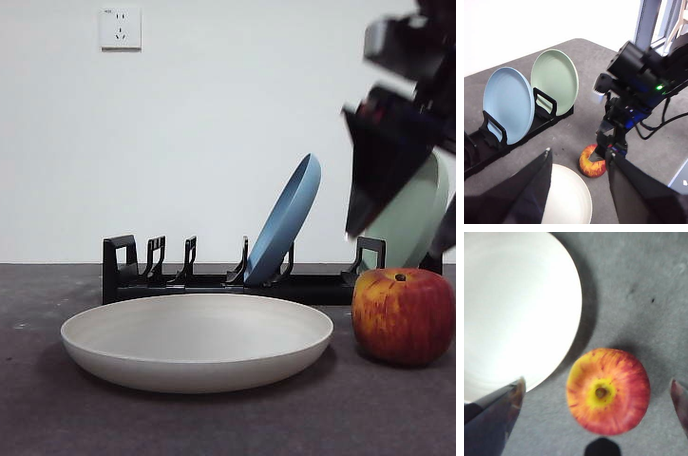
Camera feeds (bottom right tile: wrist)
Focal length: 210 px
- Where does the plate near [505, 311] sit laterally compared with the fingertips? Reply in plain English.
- To be in line with the plate near [505, 311], the fingertips should slide 11 cm left.
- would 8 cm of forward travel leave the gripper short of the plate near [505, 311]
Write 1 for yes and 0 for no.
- 1
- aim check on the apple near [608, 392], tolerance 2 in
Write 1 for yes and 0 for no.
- 1
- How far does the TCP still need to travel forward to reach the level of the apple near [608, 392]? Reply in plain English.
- The gripper's remaining advance to be level with the apple near [608, 392] is 2 cm.
